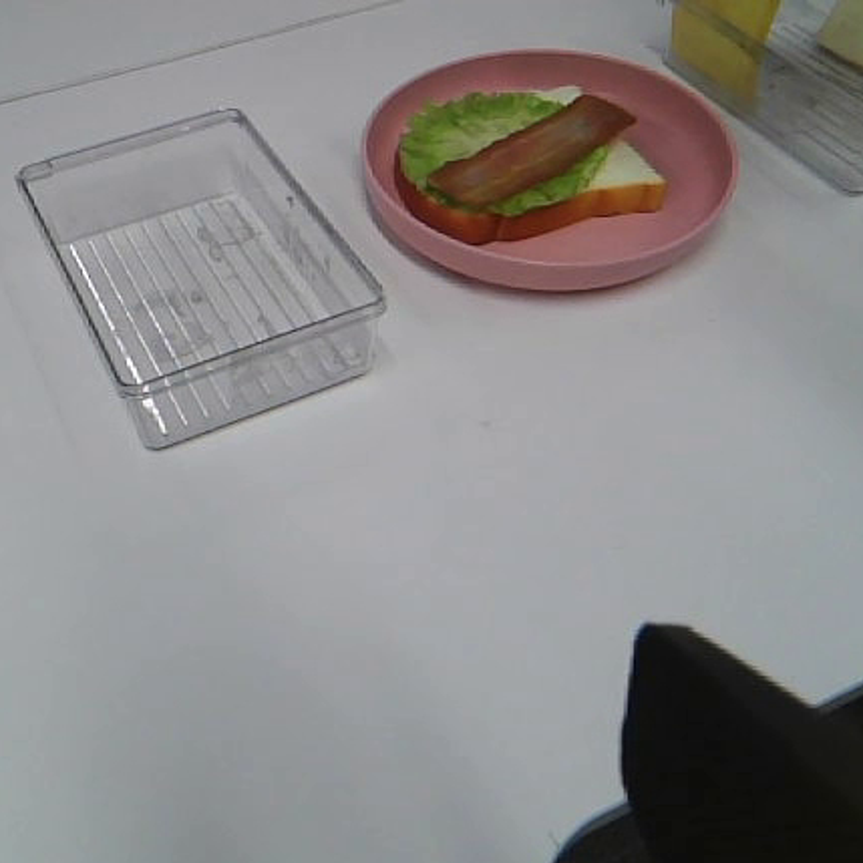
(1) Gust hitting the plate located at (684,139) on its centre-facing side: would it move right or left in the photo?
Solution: right
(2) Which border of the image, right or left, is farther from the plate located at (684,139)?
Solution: left
